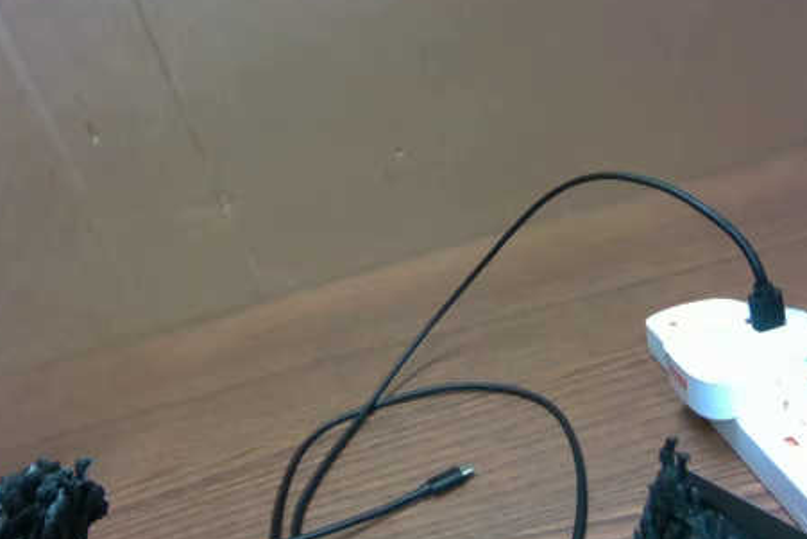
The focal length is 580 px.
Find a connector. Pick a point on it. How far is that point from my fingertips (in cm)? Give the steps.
Where the fingertips would meet: at (367, 493), depth: about 9.5 cm
Connector: at (764, 299), depth: about 27.6 cm
Forward = object depth - fingertip depth = 27.6 - 9.5 = 18.1 cm
Right of the fingertips: about 19.0 cm
Down from the fingertips: about -2.5 cm
Distance = sqrt(forward^2 + right^2 + down^2) = sqrt(18.1^2 + 19.0^2 + (-2.5)^2) = 26.4 cm
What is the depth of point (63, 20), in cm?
54.8
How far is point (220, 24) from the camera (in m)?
0.549
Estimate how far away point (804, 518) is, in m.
0.246
